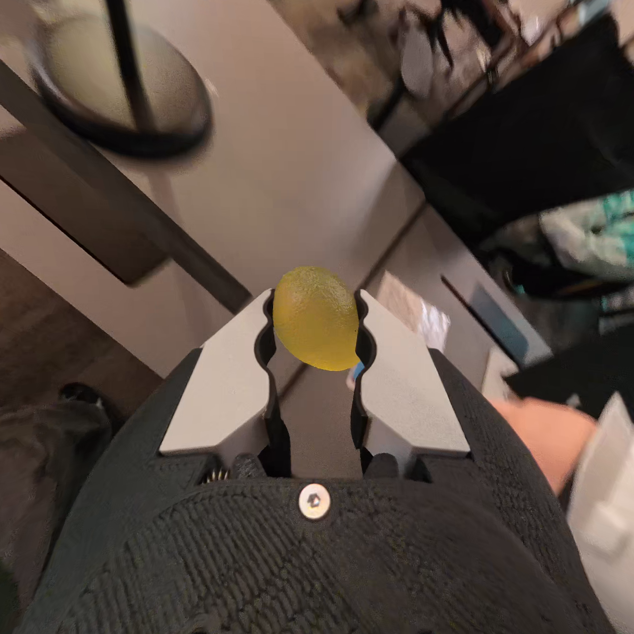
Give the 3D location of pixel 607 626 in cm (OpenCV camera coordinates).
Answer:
(4.4, 4.7, 4.0)

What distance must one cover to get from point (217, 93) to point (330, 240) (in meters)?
0.361

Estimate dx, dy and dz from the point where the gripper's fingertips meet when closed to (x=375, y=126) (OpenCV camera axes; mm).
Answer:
(180, -572, 663)

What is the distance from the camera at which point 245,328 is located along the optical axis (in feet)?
0.341

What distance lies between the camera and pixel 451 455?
0.202 feet

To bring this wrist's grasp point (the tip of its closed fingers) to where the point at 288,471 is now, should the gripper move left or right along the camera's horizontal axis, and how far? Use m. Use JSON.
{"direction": "left", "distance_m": 0.046}

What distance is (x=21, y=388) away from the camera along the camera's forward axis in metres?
0.810

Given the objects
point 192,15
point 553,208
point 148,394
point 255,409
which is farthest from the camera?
point 148,394

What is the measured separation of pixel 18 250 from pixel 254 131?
439 mm

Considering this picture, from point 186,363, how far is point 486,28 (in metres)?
2.565

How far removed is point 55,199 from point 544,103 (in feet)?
2.690

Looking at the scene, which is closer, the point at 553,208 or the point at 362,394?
the point at 362,394

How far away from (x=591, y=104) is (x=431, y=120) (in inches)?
85.01

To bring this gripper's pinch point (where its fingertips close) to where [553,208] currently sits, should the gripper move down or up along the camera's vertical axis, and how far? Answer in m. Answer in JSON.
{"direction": "up", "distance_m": 0.287}

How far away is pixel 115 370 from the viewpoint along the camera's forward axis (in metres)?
0.918

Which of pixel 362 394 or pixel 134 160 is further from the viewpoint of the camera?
pixel 134 160

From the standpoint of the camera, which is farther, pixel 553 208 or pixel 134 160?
pixel 553 208

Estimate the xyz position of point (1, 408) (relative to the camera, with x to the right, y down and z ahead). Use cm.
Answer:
(-92.9, 27.0, 78.2)

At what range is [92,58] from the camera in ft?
1.328

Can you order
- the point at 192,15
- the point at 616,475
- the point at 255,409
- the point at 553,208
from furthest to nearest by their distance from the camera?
the point at 553,208 → the point at 192,15 → the point at 616,475 → the point at 255,409

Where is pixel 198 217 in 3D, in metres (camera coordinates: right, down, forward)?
(-0.202, -0.170, 0.455)

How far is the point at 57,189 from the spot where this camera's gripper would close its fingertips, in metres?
0.461

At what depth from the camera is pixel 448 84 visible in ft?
8.040

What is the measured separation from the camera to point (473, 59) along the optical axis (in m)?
2.814

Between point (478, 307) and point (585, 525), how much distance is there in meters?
0.624

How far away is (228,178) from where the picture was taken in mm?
496

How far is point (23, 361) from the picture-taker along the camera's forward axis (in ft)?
2.711
